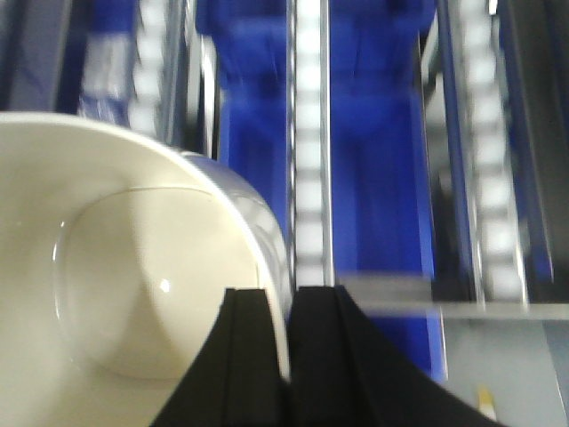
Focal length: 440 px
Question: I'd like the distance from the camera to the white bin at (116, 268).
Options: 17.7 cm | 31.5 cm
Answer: 17.7 cm

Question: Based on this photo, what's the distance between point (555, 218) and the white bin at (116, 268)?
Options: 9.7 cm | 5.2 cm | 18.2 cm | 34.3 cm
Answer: 34.3 cm

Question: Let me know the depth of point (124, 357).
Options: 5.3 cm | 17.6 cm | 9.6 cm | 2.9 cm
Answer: 17.6 cm

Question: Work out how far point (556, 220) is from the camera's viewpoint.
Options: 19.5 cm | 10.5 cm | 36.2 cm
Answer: 36.2 cm

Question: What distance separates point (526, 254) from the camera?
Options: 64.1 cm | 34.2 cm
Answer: 34.2 cm

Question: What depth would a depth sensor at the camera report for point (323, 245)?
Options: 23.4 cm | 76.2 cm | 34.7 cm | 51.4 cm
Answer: 34.7 cm

